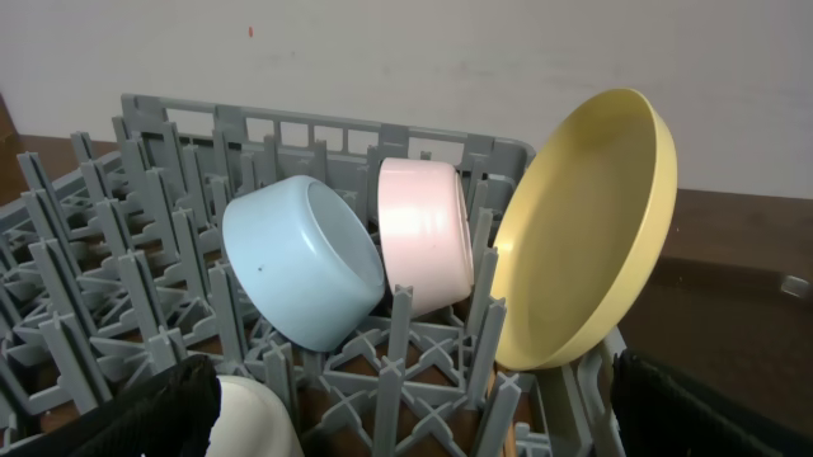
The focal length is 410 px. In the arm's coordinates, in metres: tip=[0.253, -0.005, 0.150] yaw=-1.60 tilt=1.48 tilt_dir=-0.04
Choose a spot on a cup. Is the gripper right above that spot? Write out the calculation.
Cup: at (254, 419)
Going straight down, the gripper lands: below the image
Error right in the image ≈ -0.046 m
Error up in the image ≈ 0.020 m
Image right, in the arm's axes = (cos(yaw), sin(yaw)) = (cos(-1.60), sin(-1.60)) = (-0.029, -1.000)
Image up, in the arm's axes = (-sin(yaw), cos(yaw)) = (1.000, -0.029)
Move = error right × image right + error up × image up = -0.046 × (-0.029, -1.000) + 0.020 × (1.000, -0.029) = (0.021, 0.045) m
Goal = tip + move = (0.253, -0.005) + (0.021, 0.045) = (0.274, 0.040) m
Distance to move = √(0.021² + 0.045²) = 0.050 m
Lined up (within 0.02 m)? 0.050 ≥ 0.02, so no
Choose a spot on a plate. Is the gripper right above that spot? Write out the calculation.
Plate: at (587, 229)
Going straight down, the gripper lands: below the image
Error right in the image ≈ 0.123 m
Error up in the image ≈ 0.166 m
Image right, in the arm's axes = (cos(yaw), sin(yaw)) = (cos(-1.60), sin(-1.60)) = (-0.029, -1.000)
Image up, in the arm's axes = (-sin(yaw), cos(yaw)) = (1.000, -0.029)
Move = error right × image right + error up × image up = 0.123 × (-0.029, -1.000) + 0.166 × (1.000, -0.029) = (0.162, -0.128) m
Goal = tip + move = (0.253, -0.005) + (0.162, -0.128) = (0.415, -0.133) m
Distance to move = √(0.162² + (-0.128)²) = 0.206 m
Lined up (within 0.02 m)? 0.206 ≥ 0.02, so no
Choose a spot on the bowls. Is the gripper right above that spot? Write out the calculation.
Bowls: at (309, 259)
Going straight down, the gripper lands: below the image
Error right in the image ≈ -0.048 m
Error up in the image ≈ 0.120 m
Image right, in the arm's axes = (cos(yaw), sin(yaw)) = (cos(-1.60), sin(-1.60)) = (-0.029, -1.000)
Image up, in the arm's axes = (-sin(yaw), cos(yaw)) = (1.000, -0.029)
Move = error right × image right + error up × image up = -0.048 × (-0.029, -1.000) + 0.120 × (1.000, -0.029) = (0.121, 0.045) m
Goal = tip + move = (0.253, -0.005) + (0.121, 0.045) = (0.374, 0.040) m
Distance to move = √(0.121² + 0.045²) = 0.129 m
Lined up (within 0.02 m)? 0.129 ≥ 0.02, so no
